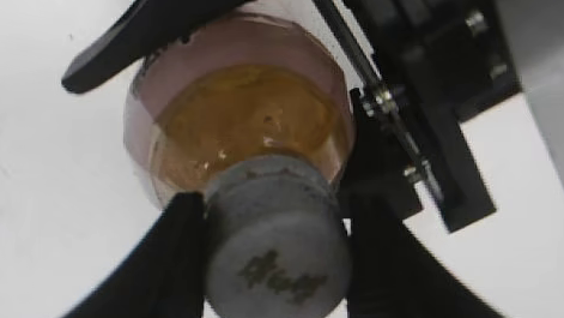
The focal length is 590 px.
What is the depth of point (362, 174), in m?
0.175
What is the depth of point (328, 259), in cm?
10.3
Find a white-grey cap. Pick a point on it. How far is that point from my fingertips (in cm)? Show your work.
Where the fingertips would meet: at (279, 243), depth: about 12.1 cm
White-grey cap: at (278, 274), depth: about 10.3 cm
Forward = object depth - fingertip depth = 10.3 - 12.1 = -1.8 cm
Right of the fingertips: about 0.0 cm
Down from the fingertips: about 0.2 cm
Total distance = sqrt(forward^2 + right^2 + down^2) = sqrt((-1.8)^2 + 0.0^2 + 0.2^2) = 1.8 cm
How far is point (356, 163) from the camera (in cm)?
17.8
